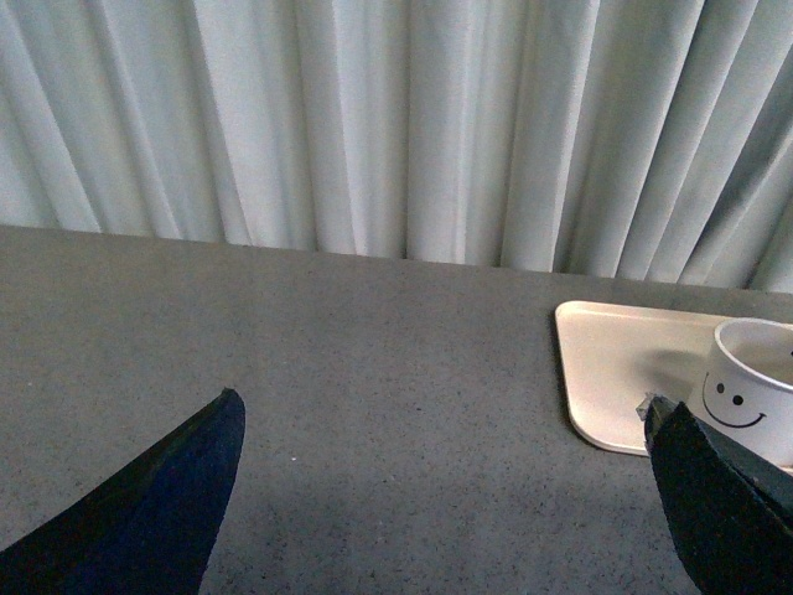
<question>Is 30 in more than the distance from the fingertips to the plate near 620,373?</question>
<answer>yes</answer>
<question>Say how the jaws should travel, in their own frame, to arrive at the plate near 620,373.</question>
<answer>8.5 in to the right, 9.3 in down, 12.4 in forward</answer>
